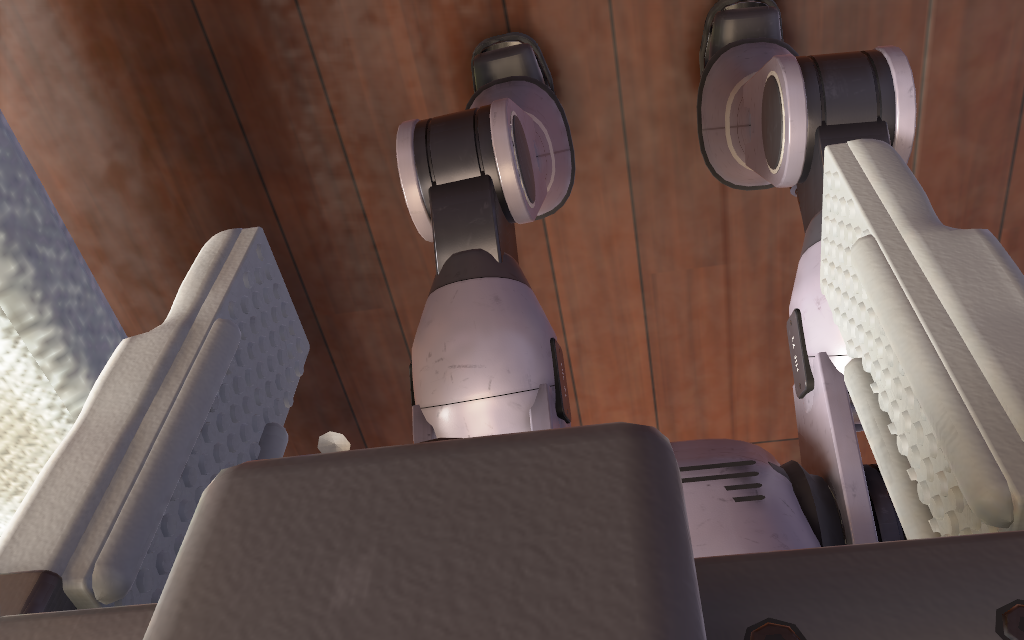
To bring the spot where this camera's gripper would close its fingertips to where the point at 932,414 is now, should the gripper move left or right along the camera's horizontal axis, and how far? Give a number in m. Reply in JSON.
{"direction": "right", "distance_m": 0.040}

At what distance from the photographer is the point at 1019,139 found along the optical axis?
3.956ft

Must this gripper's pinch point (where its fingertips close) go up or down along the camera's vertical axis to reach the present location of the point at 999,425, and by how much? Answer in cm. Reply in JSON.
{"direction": "down", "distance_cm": 2.2}

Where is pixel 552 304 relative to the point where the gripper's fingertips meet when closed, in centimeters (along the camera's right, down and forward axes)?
(5.8, -1.3, 124.2)

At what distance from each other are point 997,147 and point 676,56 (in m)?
0.47

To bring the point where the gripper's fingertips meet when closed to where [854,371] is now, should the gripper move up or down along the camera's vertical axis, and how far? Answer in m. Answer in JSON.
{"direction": "down", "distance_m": 0.019}

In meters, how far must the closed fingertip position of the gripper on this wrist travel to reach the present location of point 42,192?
0.41

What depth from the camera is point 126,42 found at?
116.5 centimetres

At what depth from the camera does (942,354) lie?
10.1 cm

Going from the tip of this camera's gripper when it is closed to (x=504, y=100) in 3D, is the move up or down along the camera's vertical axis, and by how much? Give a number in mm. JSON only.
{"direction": "up", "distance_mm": 176}

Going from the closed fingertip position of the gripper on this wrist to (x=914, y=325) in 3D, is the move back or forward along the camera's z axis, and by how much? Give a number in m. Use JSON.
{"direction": "back", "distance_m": 0.052}

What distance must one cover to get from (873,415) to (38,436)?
494 mm

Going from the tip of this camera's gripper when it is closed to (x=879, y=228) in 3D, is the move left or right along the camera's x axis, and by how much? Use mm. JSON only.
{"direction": "right", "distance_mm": 45}

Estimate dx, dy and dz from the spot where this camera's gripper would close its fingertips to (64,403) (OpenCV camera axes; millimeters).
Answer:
(-251, 57, 332)

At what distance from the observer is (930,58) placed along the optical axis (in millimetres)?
1143

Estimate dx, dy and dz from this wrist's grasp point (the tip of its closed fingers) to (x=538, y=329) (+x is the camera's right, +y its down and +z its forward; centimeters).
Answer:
(1.5, 1.9, 52.9)

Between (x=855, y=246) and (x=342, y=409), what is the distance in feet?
4.86

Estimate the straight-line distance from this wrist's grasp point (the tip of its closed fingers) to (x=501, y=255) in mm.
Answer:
564

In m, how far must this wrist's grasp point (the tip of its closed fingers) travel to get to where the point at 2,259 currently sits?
0.39

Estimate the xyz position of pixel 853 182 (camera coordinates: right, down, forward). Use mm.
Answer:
(51, -20, 132)
